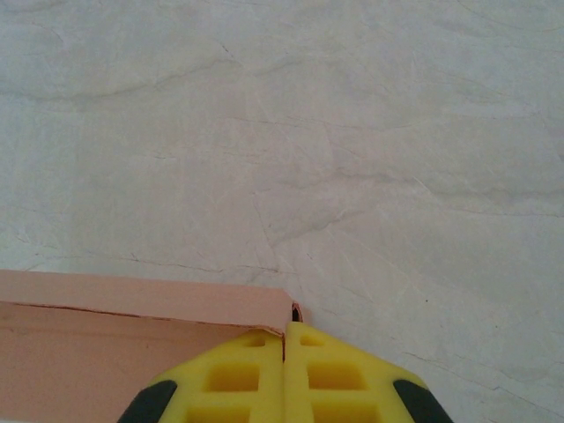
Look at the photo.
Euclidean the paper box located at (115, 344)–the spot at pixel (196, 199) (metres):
0.150
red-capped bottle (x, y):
red-capped bottle not found
